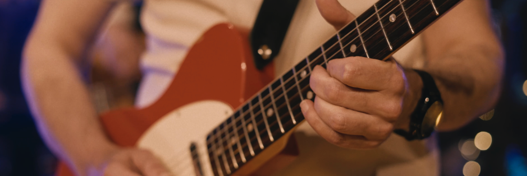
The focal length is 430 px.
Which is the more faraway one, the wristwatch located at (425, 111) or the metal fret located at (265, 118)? The metal fret, it's more distant.
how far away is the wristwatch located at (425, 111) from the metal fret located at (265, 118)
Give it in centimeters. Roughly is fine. Around 15 cm, point to point.
